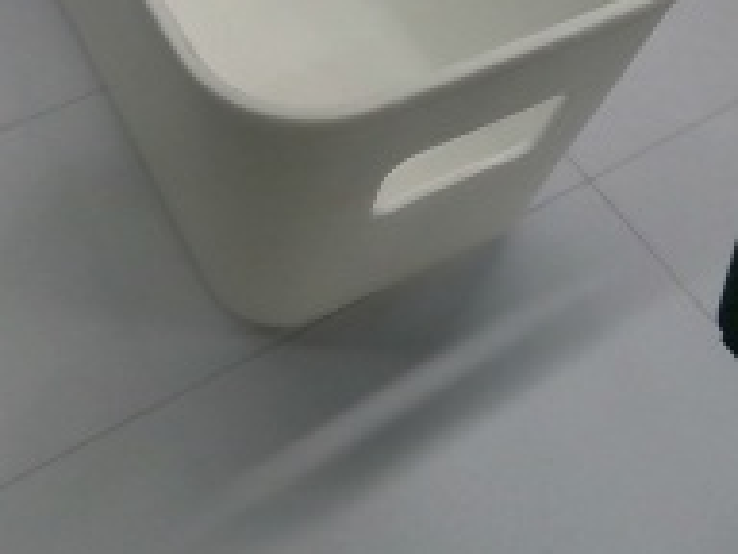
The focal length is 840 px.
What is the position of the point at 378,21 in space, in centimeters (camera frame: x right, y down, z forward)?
(0.2, -7.8, 25.3)

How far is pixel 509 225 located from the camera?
220 millimetres

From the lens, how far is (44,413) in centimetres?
18.8

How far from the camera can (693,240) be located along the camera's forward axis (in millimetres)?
234

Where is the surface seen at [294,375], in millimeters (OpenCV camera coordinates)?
(-19, 23, 201)

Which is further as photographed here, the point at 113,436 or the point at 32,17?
the point at 32,17

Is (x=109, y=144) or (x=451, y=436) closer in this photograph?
(x=451, y=436)

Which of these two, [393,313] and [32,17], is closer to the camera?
[393,313]

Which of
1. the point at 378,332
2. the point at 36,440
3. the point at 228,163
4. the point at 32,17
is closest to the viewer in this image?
the point at 228,163

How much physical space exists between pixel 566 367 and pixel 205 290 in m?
0.091

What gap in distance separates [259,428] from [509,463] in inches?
2.28

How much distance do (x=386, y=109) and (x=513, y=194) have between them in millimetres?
79

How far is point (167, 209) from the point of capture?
216 mm

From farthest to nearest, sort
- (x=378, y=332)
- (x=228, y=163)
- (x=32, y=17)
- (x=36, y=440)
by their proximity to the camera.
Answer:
(x=32, y=17) > (x=378, y=332) > (x=36, y=440) > (x=228, y=163)

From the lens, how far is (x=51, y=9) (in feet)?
0.797

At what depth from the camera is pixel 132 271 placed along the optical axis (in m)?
0.208

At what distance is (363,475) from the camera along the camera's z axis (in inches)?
7.59

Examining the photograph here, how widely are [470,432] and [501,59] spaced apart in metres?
0.099

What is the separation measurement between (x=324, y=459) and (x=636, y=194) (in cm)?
11.5

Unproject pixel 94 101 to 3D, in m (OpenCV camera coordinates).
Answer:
(-0.079, -0.050, 0.229)

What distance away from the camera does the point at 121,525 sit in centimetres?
18.0

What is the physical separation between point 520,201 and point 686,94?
8.5cm

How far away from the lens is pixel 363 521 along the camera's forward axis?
0.617 feet
